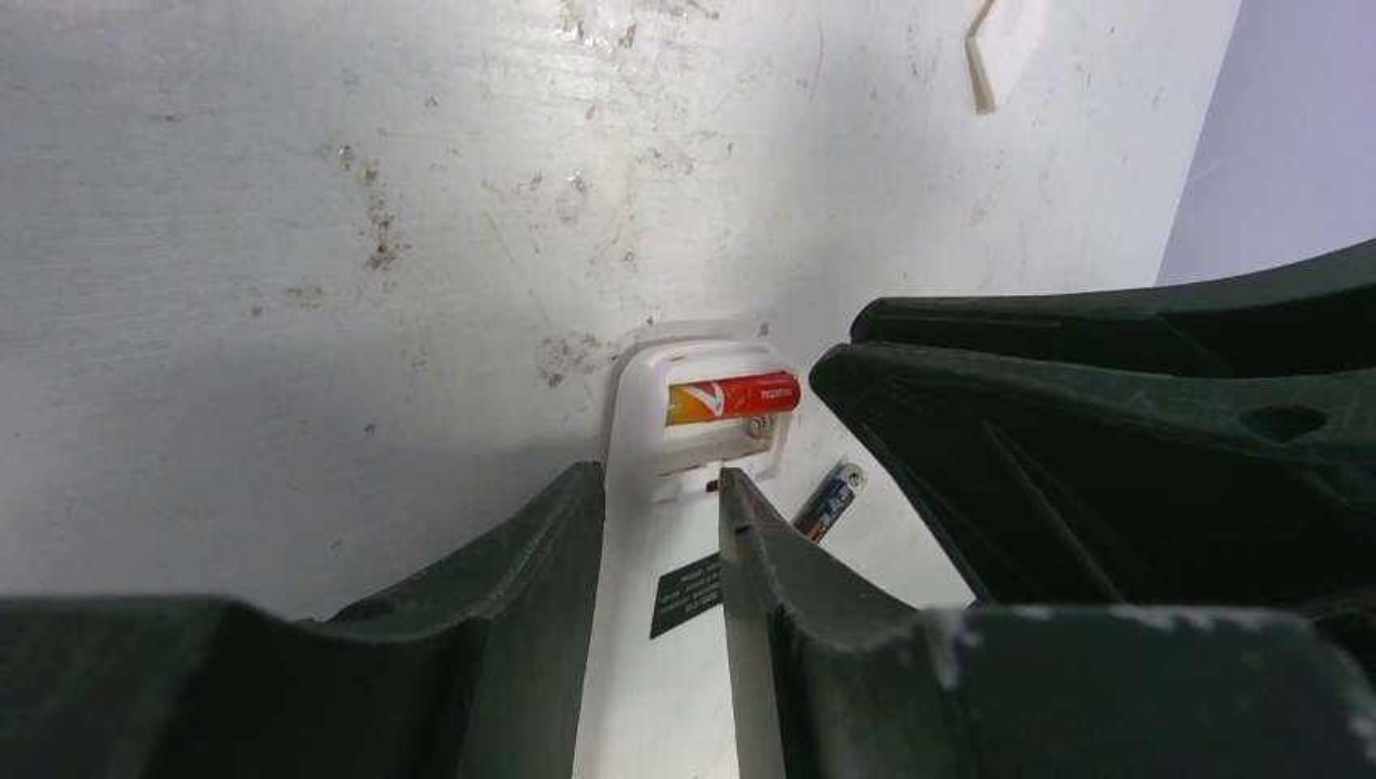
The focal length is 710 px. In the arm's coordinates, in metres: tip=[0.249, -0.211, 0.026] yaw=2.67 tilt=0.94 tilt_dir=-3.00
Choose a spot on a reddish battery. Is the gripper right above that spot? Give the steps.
Reddish battery: pixel (747, 396)
Spot straight below the gripper: (617, 457)
Gap right in the image ≈ 0.035 m
Gap up in the image ≈ 0.007 m
Image right, in the arm's axes = (cos(yaw), sin(yaw)) = (cos(2.67), sin(2.67)) = (-0.891, 0.454)
Image up, in the arm's axes = (-sin(yaw), cos(yaw)) = (-0.454, -0.891)
Move = gap right * image right + gap up * image up = 0.035 * (-0.891, 0.454) + 0.007 * (-0.454, -0.891) = (-0.034, 0.010) m
New position = tip + move = (0.249, -0.211) + (-0.034, 0.010) = (0.215, -0.201) m
Distance to move = sqrt((-0.034)^2 + 0.010^2) = 0.035 m
Lined up (within 0.02 m)? 0.035 >= 0.02, so no
